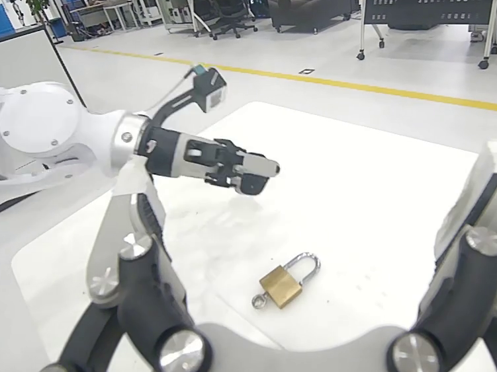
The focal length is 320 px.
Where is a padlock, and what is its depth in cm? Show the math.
Pixel: (280, 287)
Endpoints: (253, 306), (318, 258)
Size in the image = √((318 - 253)² + (306 - 258)²) = 81 px
Physical size ≈ 10.0 cm
Depth = focal length · physical size / size in the image = 320 · 10.0 / 81 = 39.5 cm
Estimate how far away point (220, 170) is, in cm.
37.2
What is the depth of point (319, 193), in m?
0.52
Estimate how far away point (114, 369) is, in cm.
34.4
